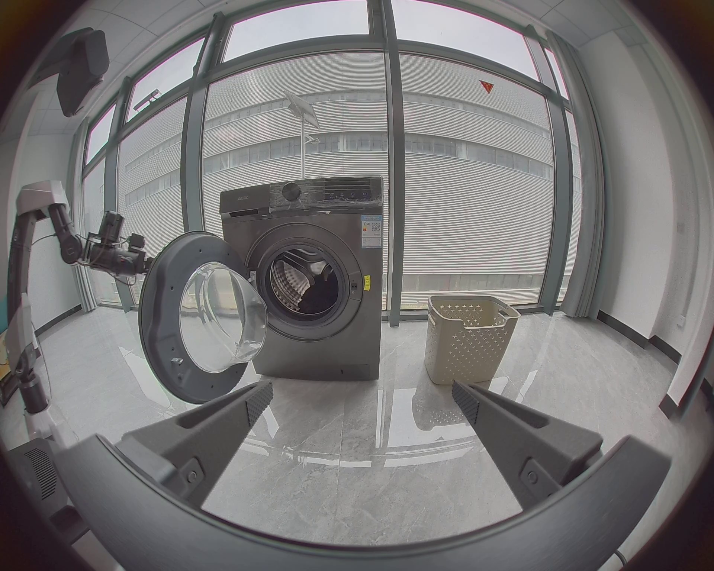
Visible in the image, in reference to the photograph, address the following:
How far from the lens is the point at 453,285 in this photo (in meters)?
1.339

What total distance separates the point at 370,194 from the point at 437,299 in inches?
23.04

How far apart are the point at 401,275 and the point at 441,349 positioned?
0.569 metres

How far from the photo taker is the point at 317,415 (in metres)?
0.652

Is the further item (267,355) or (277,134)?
(277,134)

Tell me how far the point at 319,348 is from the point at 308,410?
257 millimetres

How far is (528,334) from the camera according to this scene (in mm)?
1066

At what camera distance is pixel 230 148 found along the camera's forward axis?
3.414 ft

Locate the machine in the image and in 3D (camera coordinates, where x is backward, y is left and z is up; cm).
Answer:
[311, 276], at (-71.0, 17.3, 3.7)

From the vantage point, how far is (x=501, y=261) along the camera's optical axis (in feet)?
4.169

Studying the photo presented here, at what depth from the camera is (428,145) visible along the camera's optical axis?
39.87 inches

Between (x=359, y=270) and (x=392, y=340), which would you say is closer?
(x=359, y=270)

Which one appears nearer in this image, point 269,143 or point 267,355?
point 267,355

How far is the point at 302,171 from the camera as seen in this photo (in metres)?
1.098

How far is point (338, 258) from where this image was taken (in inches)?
25.52

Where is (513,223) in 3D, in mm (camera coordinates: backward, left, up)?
(-1172, -1168, 468)

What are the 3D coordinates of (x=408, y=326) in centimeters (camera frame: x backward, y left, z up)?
(-129.0, -34.9, -27.9)

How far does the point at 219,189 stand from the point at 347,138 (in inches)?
38.42
